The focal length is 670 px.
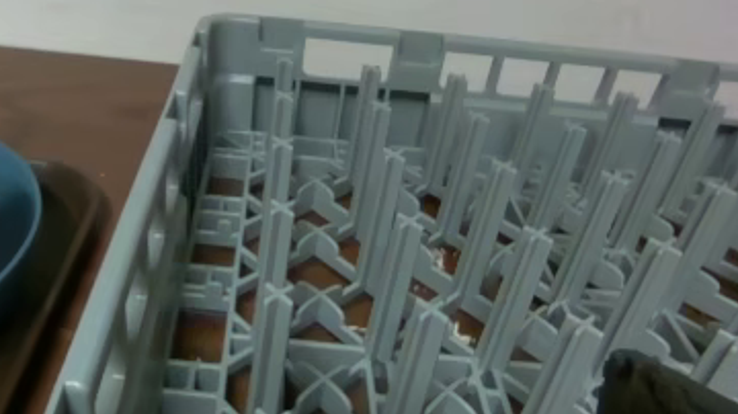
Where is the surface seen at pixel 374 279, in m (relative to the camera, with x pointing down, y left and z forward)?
(0.038, -0.001, 0.362)

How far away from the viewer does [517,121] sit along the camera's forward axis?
47.8 cm

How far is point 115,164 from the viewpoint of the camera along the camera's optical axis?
1.436 ft

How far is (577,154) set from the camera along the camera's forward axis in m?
0.46

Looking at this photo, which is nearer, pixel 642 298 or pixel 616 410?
pixel 616 410

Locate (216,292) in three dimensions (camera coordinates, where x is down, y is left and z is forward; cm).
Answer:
(4.3, 7.8, 33.4)

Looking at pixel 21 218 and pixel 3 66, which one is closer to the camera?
pixel 21 218

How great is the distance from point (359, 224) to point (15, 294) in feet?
0.64

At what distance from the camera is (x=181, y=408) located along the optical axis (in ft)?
0.91

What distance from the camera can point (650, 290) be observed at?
1.005ft

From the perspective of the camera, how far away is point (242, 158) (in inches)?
17.52

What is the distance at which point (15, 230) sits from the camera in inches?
12.59

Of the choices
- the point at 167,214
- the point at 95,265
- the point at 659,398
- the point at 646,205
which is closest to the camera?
the point at 659,398

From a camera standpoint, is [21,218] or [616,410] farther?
[21,218]

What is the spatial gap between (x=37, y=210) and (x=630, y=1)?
51.2 cm

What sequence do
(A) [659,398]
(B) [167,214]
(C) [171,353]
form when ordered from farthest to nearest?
(C) [171,353] → (B) [167,214] → (A) [659,398]

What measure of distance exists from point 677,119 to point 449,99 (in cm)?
16.5

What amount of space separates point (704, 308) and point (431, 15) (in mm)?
318

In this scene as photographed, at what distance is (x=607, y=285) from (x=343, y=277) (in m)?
0.15

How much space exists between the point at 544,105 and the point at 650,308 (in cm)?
19.0

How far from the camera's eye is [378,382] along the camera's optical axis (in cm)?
30.6

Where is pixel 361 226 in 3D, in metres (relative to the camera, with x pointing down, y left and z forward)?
(0.011, 0.006, 0.396)

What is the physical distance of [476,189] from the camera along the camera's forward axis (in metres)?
0.46
